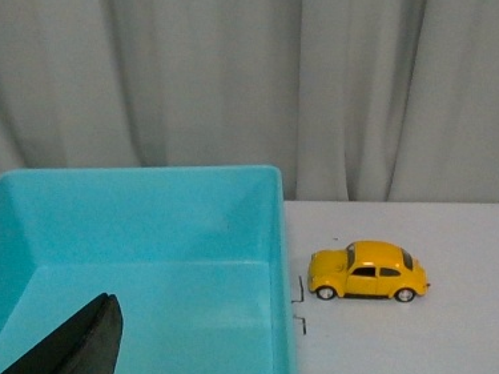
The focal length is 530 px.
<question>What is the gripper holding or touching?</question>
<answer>Nothing that can be seen</answer>
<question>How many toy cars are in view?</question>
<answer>There is one toy car in view.</answer>
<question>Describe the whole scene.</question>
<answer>A large turquoise plastic bin sits on a white surface, with a small yellow toy car to its right. Pale grey curtains hang behind them, and a dark object pokes in at the lower left.</answer>
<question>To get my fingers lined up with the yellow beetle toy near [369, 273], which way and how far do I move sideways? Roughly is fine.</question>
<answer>Right by 68mm</answer>
